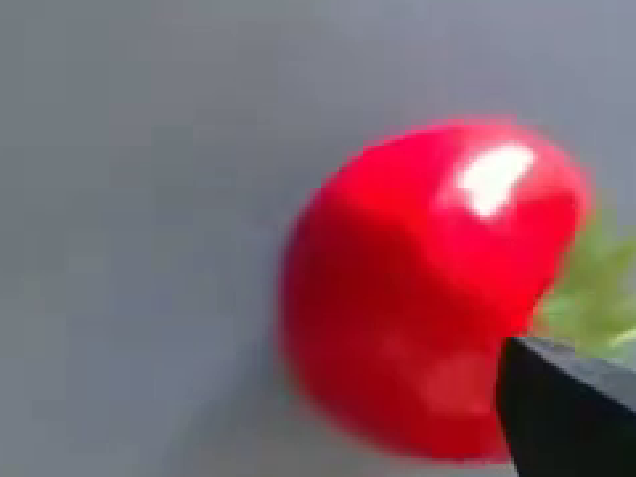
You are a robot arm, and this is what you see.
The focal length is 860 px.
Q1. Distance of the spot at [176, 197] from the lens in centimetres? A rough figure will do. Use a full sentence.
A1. From the lens, the spot at [176, 197] is about 22 centimetres away.

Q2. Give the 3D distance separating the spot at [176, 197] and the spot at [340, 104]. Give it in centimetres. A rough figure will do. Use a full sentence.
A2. The real-world distance between the spot at [176, 197] and the spot at [340, 104] is approximately 5 centimetres.

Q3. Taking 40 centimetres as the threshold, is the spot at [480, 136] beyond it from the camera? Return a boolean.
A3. false

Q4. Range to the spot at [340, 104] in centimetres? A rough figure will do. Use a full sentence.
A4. The spot at [340, 104] has a depth from the camera of 23 centimetres.

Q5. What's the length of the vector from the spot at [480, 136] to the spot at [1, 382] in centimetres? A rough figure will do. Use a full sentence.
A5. The vector from the spot at [480, 136] to the spot at [1, 382] has a length of 14 centimetres.

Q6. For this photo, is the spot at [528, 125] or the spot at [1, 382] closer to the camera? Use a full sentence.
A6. Looking at the spot at [528, 125] and the spot at [1, 382], what sits nearer the lens is the spot at [1, 382].

